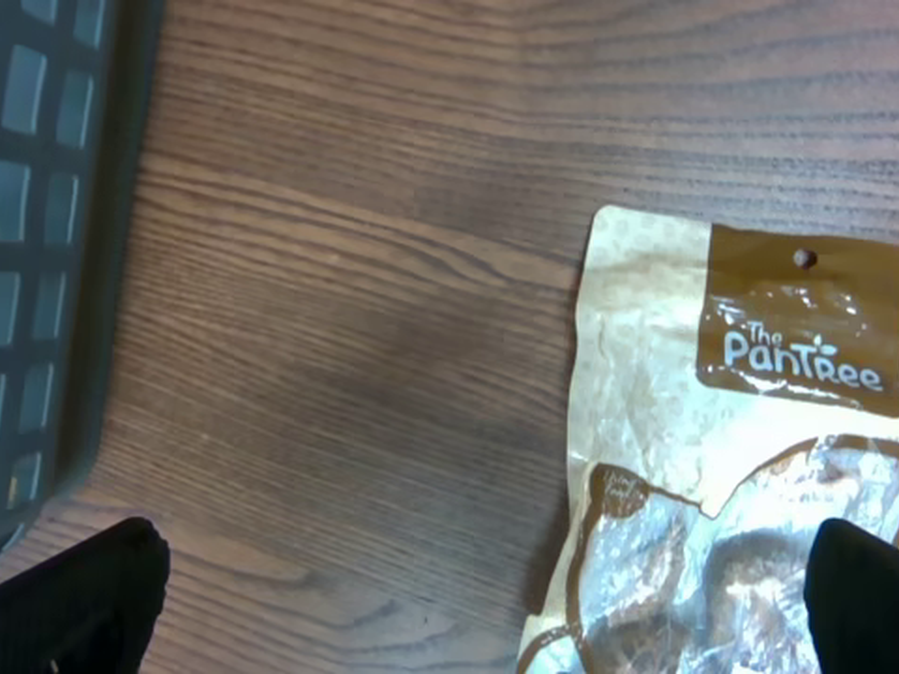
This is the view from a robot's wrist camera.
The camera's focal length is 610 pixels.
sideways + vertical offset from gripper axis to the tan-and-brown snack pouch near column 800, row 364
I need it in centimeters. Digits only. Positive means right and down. [11.2, 2.7]
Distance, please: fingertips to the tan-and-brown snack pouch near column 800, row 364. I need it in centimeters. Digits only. 16.2
